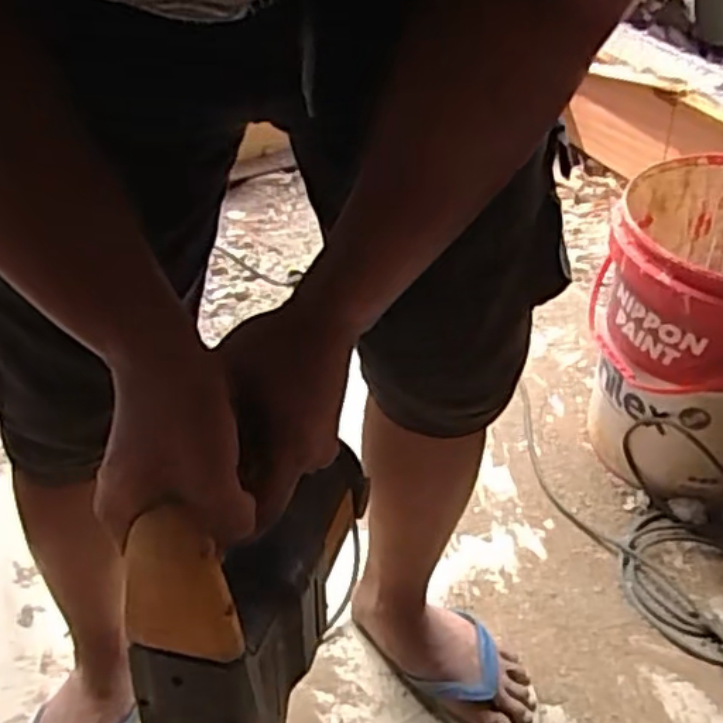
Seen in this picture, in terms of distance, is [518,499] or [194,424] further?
[518,499]

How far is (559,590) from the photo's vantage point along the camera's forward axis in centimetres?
101.2

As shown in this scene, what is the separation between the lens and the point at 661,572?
102.3cm

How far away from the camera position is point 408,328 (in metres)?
0.615

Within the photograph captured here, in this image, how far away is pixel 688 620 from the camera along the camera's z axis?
38.08 inches

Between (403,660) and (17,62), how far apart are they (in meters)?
0.697

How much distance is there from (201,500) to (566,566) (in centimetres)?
75.1

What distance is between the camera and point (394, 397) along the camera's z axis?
2.112ft

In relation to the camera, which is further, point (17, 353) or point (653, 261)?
point (653, 261)

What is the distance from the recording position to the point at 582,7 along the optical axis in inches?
15.37

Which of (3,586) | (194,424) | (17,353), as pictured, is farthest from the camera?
(3,586)

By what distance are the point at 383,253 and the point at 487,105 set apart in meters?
0.096

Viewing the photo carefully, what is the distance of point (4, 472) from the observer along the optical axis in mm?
1242

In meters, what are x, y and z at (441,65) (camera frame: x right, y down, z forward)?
(0.042, -0.151, 0.430)

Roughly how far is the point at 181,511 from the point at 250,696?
128 millimetres

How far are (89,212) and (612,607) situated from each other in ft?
2.721

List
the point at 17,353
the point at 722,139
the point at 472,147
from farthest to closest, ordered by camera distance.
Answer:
the point at 722,139
the point at 17,353
the point at 472,147

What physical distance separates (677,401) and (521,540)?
0.883 ft

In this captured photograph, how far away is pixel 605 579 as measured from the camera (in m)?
1.019

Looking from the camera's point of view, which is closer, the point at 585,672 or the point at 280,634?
the point at 280,634

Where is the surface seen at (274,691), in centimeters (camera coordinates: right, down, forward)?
(-5.2, 19.9, 48.7)

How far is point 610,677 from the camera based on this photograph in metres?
0.916

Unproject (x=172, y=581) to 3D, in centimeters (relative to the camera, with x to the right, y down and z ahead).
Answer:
(-9.2, 10.8, 40.4)
